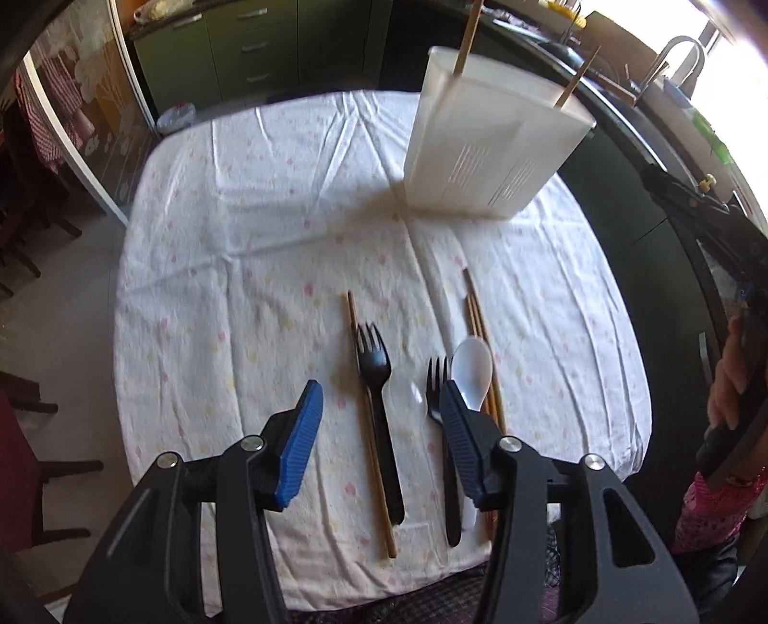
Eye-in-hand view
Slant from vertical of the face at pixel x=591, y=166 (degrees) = 0 deg
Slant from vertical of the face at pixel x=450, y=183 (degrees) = 1 deg
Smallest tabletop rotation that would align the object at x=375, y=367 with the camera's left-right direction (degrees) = 79 deg
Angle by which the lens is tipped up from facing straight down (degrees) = 21 deg
